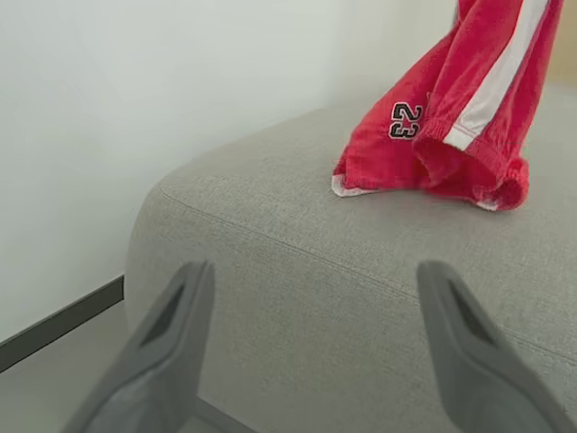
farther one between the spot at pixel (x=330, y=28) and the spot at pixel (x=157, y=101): spot at pixel (x=330, y=28)
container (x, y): not in the image
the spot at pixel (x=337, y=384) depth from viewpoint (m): 0.451
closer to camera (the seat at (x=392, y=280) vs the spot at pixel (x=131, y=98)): seat at (x=392, y=280)
